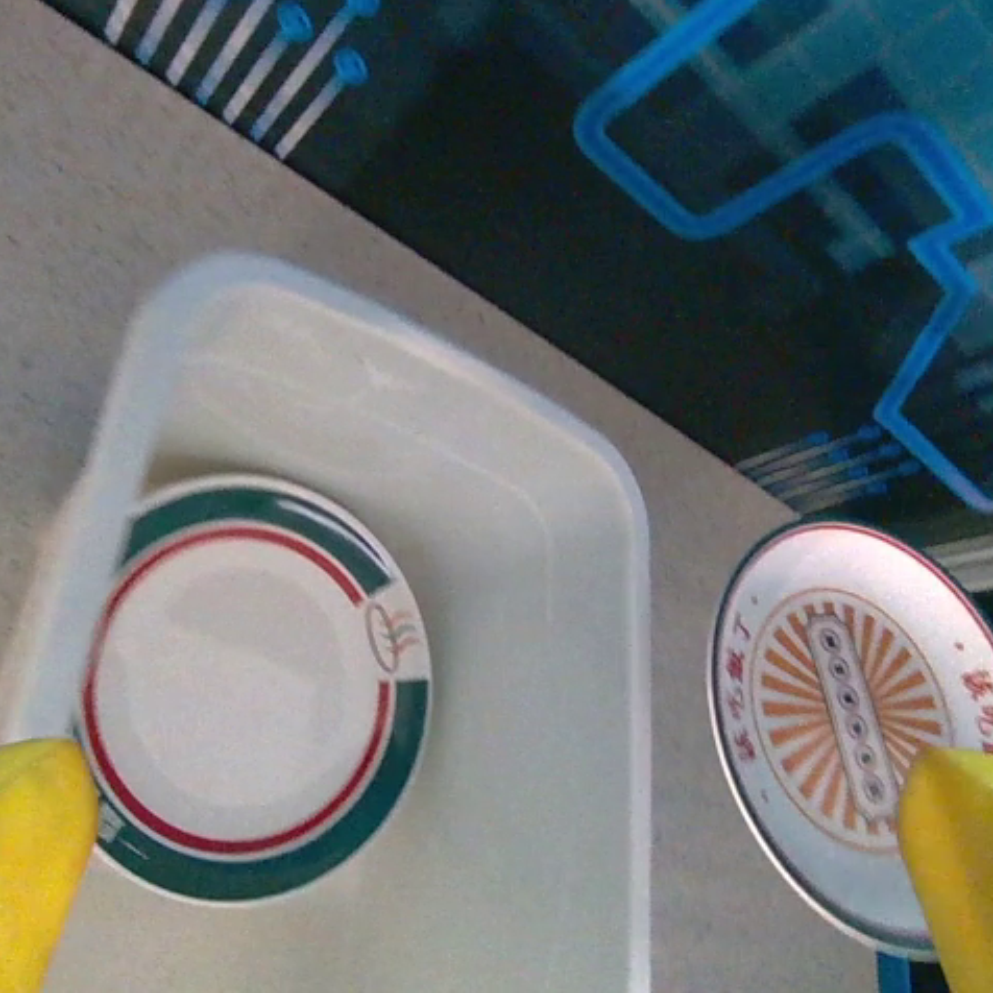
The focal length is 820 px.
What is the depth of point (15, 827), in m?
0.08
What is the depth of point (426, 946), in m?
0.37
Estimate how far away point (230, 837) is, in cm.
33.8
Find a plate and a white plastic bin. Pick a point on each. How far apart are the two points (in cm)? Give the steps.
Plate: pixel (257, 699), depth: about 37.1 cm
White plastic bin: pixel (503, 883), depth: about 34.8 cm
Difference across the image: about 13.4 cm
Depth difference = 37.1 - 34.8 = 2.3 cm
Total distance = sqrt(difference across the image^2 + depth difference^2) = sqrt(13.4^2 + 2.3^2) = 13.6 cm
